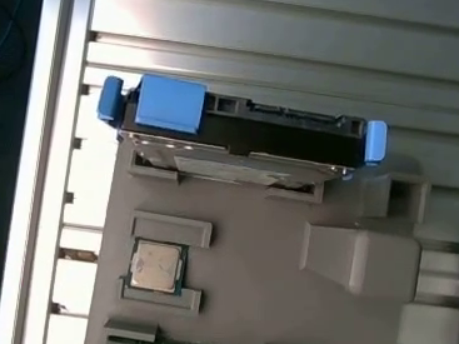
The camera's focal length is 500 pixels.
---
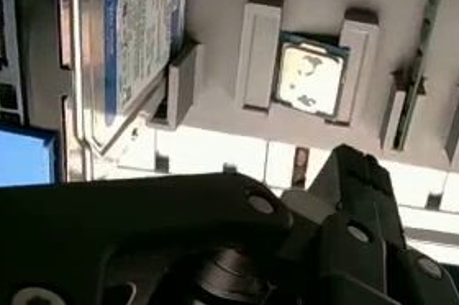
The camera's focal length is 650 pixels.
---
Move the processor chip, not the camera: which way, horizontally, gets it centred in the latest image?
left
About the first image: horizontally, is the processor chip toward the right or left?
left
